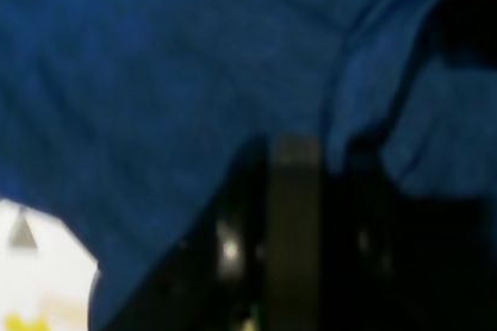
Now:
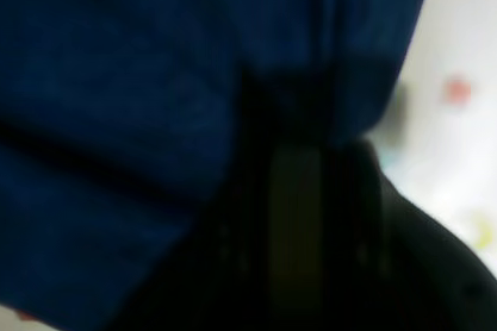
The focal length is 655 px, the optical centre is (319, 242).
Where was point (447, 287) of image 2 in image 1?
on the gripper
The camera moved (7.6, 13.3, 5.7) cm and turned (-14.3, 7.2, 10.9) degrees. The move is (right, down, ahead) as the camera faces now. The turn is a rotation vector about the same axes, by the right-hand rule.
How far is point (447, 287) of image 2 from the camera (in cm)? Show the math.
In image 1: it moves with the camera, so can't triangulate
Estimated depth: about 8.0 cm
